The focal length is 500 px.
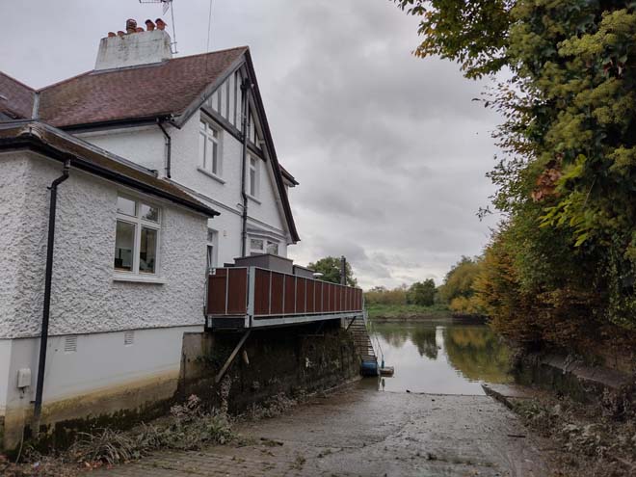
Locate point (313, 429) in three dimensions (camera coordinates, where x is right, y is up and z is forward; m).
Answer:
(-0.09, -3.94, 10.34)

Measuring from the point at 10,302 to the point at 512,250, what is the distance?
1190 centimetres

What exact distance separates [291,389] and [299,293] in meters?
3.93

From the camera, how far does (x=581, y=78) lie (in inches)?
199

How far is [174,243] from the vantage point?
10055 millimetres

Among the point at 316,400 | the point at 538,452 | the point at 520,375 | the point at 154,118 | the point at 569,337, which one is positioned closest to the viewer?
the point at 538,452

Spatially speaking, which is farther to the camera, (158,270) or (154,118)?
(154,118)

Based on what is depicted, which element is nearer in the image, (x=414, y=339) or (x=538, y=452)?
(x=538, y=452)

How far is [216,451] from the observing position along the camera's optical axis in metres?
7.39

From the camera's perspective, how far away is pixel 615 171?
475 cm

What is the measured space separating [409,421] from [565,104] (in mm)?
8988

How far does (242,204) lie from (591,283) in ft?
32.0

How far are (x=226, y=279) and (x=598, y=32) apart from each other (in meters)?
8.32

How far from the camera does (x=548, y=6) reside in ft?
17.1

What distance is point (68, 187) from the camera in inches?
290

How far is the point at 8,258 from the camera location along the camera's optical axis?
6566mm

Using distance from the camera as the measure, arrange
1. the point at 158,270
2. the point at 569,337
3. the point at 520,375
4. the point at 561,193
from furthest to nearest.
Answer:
the point at 520,375 > the point at 569,337 > the point at 158,270 > the point at 561,193

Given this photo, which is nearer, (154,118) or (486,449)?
(486,449)

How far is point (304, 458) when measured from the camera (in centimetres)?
703

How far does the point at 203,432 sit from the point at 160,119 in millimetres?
7165

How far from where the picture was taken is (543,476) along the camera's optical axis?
20.8ft

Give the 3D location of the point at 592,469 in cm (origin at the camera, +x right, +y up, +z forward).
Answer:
(339, -286, 620)

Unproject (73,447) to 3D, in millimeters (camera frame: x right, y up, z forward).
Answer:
(-3339, -2858, 6852)
